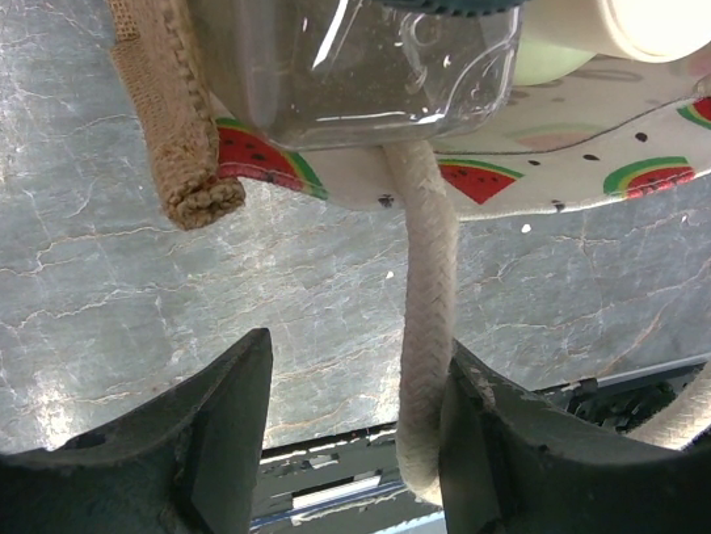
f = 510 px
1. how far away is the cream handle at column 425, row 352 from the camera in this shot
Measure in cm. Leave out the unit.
10.1
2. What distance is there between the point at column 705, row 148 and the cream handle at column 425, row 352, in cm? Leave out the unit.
10.1
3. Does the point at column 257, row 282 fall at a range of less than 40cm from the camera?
yes
